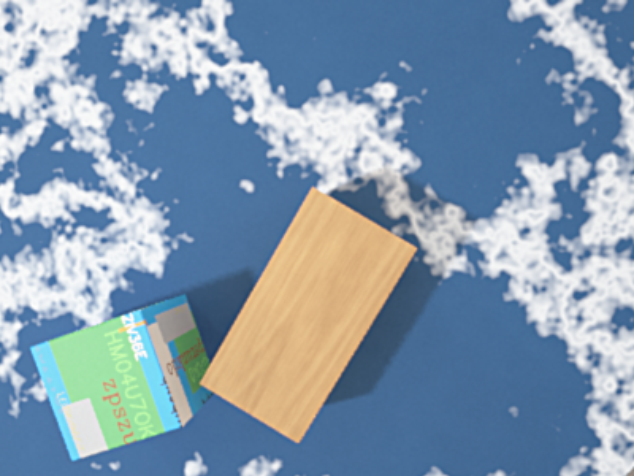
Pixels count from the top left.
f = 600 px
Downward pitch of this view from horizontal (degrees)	85 deg
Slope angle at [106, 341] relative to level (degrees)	0 deg
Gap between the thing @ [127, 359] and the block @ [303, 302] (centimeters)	1.4 centimeters
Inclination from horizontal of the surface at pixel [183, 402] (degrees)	89 deg
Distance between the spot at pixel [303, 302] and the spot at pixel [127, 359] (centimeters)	11.2 centimeters
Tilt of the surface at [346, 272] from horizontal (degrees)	0 deg
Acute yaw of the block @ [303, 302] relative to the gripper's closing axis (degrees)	57 deg
